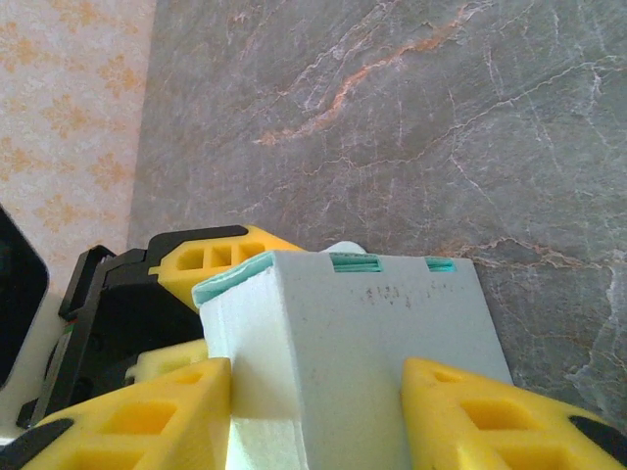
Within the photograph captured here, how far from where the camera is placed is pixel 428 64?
0.174 metres

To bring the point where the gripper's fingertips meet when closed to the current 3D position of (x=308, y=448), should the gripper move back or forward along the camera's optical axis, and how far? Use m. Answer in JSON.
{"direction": "back", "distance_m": 0.021}

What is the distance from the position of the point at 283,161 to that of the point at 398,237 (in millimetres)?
114

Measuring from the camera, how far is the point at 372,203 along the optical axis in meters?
0.198

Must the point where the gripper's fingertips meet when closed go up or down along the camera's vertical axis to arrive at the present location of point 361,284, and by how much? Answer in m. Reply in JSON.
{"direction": "up", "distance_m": 0.022}

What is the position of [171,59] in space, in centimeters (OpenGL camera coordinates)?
(-17.9, 21.2, -46.8)

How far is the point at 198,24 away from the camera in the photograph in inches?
15.77

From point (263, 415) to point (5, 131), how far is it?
606mm

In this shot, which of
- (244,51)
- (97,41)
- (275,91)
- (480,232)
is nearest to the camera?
(480,232)

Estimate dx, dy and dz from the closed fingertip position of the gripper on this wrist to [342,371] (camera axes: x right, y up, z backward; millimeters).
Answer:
(5, 5, 10)

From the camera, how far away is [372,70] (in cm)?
20.1

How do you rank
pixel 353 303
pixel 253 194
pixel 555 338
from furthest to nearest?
pixel 253 194
pixel 555 338
pixel 353 303

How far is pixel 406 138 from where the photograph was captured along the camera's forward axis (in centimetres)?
18.3

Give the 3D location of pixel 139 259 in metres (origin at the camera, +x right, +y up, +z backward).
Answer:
(-0.069, -0.011, -0.148)

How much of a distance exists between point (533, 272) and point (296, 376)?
101 millimetres

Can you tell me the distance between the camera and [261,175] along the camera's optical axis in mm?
288

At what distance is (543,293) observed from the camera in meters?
0.133

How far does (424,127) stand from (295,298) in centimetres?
12.2

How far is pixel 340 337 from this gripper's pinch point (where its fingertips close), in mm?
14

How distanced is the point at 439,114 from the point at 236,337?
0.131 metres

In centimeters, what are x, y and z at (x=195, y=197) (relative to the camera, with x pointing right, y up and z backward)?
(-12.3, 3.5, -38.7)

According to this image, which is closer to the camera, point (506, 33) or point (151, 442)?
point (151, 442)

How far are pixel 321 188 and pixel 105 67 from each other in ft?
1.606

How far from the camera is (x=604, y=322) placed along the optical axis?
4.67 inches

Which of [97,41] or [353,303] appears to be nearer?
[353,303]

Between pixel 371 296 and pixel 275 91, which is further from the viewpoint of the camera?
pixel 275 91

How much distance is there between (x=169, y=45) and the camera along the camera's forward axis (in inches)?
18.62
